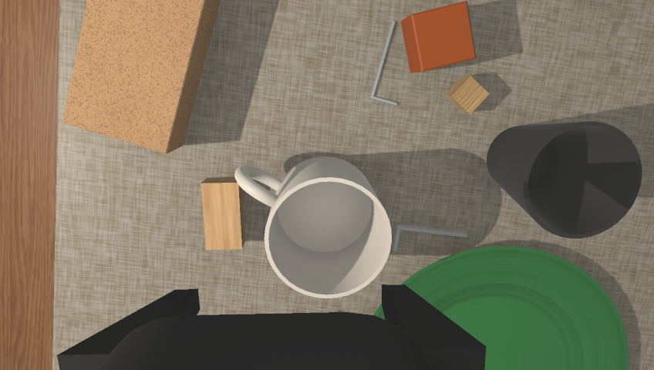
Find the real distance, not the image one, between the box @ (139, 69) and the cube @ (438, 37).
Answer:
That's roughly 22.3 centimetres.
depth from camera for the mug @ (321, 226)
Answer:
The depth is 41.8 centimetres.
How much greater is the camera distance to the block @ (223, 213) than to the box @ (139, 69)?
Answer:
Looks like 5.3 centimetres.
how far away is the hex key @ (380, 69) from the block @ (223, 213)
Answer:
They're about 18.1 centimetres apart.
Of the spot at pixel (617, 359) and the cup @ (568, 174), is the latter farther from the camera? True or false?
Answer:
False.
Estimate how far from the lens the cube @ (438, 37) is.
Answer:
It's 34.8 centimetres away.
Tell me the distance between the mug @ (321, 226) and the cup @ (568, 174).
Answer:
Roughly 21.3 centimetres.
